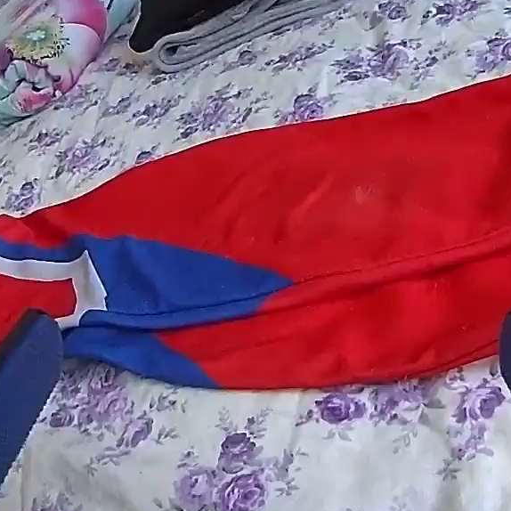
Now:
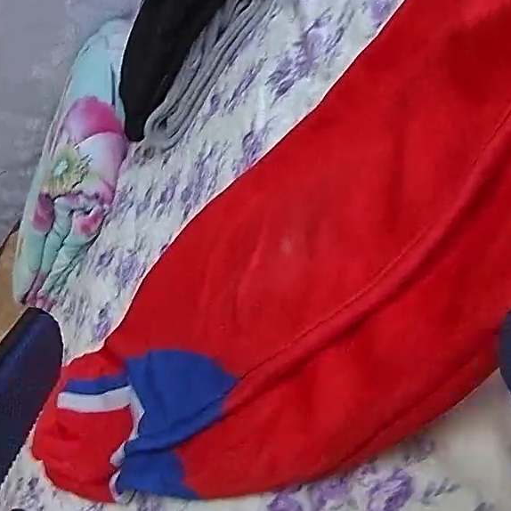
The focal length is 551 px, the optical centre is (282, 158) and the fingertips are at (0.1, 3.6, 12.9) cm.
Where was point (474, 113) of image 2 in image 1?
out of view
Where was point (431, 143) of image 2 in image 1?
out of view
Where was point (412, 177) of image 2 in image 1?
out of view
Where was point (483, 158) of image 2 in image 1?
out of view
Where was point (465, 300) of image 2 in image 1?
out of view
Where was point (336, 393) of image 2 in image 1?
[420, 314]
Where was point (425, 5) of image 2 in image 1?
out of view
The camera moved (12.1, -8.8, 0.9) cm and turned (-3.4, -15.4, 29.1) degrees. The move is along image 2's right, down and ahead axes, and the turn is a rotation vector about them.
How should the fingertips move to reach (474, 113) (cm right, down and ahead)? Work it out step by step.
Match in image 1: out of view, so can't triangulate
Depth: about 18.3 cm
Right of the camera: about 6.7 cm
Down from the camera: about -1.6 cm
Offset = (right, down, depth) - fingertips = (6.7, -1.6, 18.3) - (0.1, 3.6, 12.9) = (6.6, -5.2, 5.4) cm
Between the fingers? no
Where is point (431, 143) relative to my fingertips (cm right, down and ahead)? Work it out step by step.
Match in image 1: out of view, so can't triangulate
Depth: about 20.1 cm
Right of the camera: about 5.6 cm
Down from the camera: about -0.6 cm
Offset = (right, down, depth) - fingertips = (5.6, -0.6, 20.1) - (0.1, 3.6, 12.9) = (5.5, -4.2, 7.2) cm
Between the fingers? no
